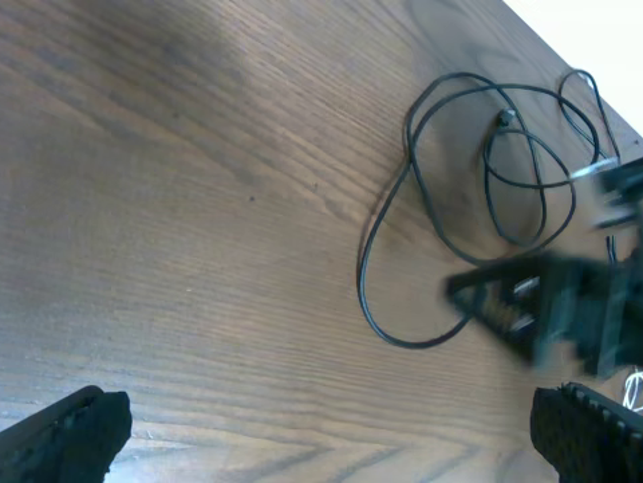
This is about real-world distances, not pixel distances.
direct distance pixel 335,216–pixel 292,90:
10.6 cm
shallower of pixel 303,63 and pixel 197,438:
Pixel 197,438
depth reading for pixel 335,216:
35.9 cm
